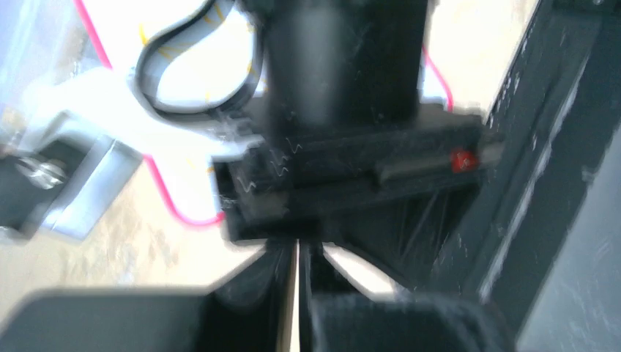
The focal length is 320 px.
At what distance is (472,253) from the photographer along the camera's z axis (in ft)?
1.107

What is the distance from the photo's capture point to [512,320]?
322mm

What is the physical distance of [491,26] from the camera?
352 millimetres

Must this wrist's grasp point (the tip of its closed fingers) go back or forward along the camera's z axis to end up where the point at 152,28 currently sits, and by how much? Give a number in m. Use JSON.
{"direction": "forward", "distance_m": 0.118}

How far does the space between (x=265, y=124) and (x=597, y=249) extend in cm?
37.3

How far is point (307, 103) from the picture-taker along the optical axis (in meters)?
0.093

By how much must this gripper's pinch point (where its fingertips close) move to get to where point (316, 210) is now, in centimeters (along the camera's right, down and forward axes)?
(0.8, -1.5, -5.5)

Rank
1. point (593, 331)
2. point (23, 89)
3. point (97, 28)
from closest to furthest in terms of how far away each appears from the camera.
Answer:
point (97, 28), point (593, 331), point (23, 89)

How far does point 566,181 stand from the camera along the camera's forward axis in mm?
318

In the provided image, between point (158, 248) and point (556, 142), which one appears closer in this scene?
point (556, 142)

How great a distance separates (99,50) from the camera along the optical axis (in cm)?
24.9

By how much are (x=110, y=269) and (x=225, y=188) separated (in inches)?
18.39

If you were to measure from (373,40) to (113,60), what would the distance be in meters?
0.247

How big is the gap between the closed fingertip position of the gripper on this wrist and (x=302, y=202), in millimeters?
60

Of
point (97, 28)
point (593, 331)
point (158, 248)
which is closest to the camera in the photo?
point (97, 28)

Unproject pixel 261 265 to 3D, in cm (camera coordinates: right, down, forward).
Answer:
(-1.6, 2.6, 9.4)

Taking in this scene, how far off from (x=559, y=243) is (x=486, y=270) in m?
0.074

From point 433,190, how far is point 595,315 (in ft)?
1.088

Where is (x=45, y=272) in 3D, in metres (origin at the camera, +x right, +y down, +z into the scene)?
(-0.417, 0.145, 0.482)

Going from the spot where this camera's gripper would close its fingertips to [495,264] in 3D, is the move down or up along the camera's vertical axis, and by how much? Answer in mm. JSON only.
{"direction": "down", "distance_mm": 66}

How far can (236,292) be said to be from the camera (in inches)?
2.86

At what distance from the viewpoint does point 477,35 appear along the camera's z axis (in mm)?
354

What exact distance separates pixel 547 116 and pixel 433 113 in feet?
0.996

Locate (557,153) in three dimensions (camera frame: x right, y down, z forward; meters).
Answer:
(0.251, -0.026, 0.322)

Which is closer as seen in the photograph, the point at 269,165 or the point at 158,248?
the point at 269,165

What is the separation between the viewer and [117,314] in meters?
0.034
